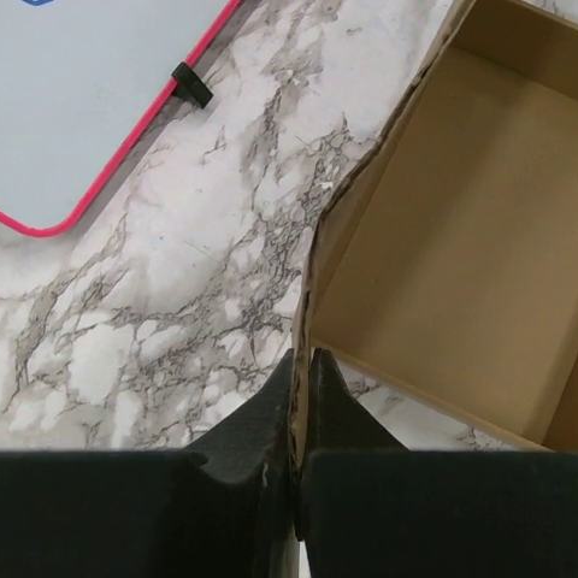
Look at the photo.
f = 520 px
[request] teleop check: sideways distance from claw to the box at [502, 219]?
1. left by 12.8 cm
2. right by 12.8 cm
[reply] 2
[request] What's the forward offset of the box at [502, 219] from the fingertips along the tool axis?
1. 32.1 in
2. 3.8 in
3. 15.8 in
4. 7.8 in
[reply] 4
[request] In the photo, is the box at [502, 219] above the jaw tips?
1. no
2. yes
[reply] 2
